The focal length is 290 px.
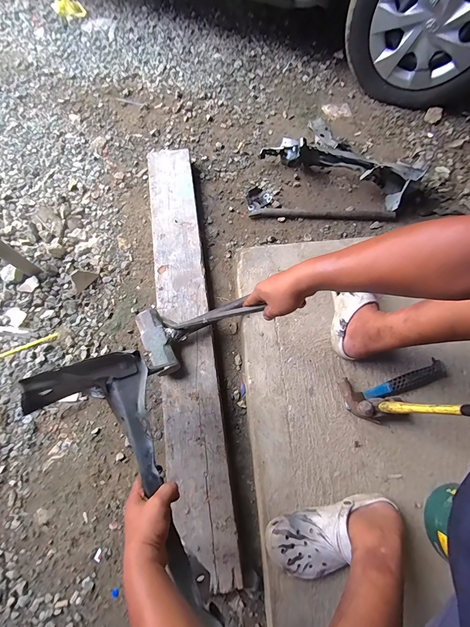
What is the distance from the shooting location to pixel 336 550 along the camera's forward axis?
553 mm

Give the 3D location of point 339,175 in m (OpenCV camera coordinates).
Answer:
(0.387, -0.507, 1.051)

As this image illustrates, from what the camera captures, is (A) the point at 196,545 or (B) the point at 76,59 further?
(B) the point at 76,59

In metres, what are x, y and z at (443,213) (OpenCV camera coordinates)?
(0.749, -0.359, 1.026)

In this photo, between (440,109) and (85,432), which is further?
(440,109)

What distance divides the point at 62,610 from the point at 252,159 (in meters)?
1.422

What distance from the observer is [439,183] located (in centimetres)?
106.9

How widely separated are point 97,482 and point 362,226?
43.45 inches

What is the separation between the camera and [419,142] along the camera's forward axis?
115.1 centimetres

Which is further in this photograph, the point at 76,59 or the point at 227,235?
the point at 76,59

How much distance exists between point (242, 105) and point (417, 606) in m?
1.654

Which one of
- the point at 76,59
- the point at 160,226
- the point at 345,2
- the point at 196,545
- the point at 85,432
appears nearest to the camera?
the point at 196,545

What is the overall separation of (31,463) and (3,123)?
133.4 centimetres

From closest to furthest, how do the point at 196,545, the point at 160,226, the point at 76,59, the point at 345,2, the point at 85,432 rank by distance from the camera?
the point at 196,545
the point at 85,432
the point at 160,226
the point at 345,2
the point at 76,59

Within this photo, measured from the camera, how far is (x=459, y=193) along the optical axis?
3.478ft

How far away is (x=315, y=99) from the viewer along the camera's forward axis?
122.1cm

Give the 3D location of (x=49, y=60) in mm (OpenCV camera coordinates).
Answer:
(-863, -1181, 1329)

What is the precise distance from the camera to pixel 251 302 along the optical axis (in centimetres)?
56.7

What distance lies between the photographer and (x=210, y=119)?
1181 millimetres

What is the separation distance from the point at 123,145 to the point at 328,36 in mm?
1027

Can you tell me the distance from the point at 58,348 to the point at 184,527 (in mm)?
610

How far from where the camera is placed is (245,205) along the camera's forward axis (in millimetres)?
1014

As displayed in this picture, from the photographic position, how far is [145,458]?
0.477m
